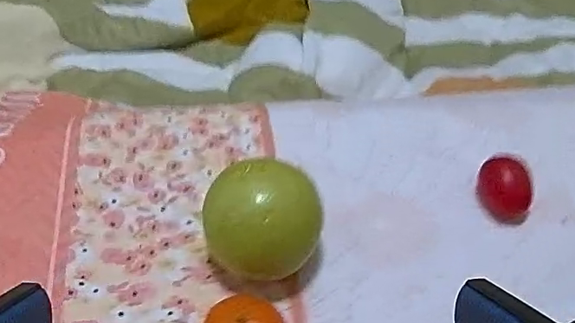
If I poke the left side of the small red fruit at pixel <504, 181>, as seen in the image, does it move closer to the green fruit at pixel <263, 212>?
=> No
Shove the green fruit at pixel <263, 212> away from the small red fruit at pixel <504, 181>: does it go left or right in this picture?
=> Left
